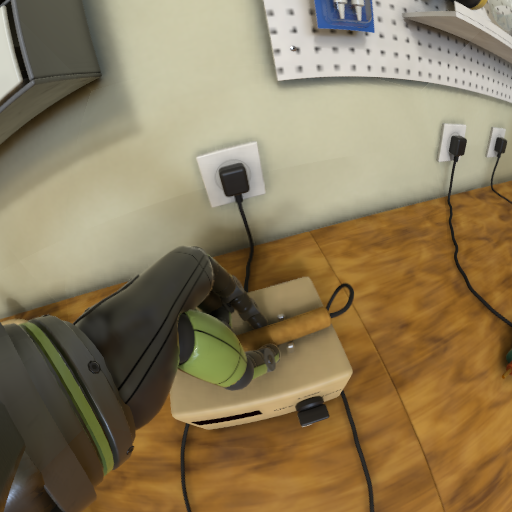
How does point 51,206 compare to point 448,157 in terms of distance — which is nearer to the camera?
point 51,206

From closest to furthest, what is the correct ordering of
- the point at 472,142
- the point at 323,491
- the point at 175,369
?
the point at 175,369 → the point at 323,491 → the point at 472,142

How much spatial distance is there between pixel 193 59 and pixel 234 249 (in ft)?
1.008

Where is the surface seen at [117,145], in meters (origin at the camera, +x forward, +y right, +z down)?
(0.263, -0.183, -0.146)

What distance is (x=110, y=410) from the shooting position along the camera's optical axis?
4.8 centimetres

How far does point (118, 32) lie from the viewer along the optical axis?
0.165 meters

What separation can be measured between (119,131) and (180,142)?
85 millimetres

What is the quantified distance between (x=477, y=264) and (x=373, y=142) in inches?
10.73

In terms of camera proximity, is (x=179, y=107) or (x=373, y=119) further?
(x=373, y=119)

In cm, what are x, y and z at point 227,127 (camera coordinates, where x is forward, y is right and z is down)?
(28.6, -3.7, -16.7)

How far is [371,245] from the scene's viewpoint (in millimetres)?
366

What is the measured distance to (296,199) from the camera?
1.260ft

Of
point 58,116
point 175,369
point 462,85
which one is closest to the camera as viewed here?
point 175,369

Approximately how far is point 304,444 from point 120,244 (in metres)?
0.386

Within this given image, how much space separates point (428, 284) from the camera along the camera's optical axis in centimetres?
29.1

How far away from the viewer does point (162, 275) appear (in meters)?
0.102

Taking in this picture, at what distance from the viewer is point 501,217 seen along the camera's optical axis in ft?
1.148

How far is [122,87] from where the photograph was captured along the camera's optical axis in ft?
0.707

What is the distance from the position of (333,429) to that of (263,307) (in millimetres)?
149

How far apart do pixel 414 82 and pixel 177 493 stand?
0.639 meters

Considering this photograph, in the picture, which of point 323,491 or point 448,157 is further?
point 448,157

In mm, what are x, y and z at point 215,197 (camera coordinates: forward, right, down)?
(342, -58, -84)

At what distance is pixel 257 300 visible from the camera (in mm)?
227
